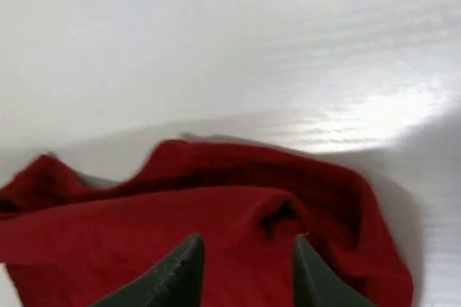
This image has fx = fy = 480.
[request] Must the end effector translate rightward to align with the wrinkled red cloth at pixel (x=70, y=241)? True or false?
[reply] False
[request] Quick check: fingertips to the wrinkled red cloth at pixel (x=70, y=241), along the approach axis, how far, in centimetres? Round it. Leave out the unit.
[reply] 6
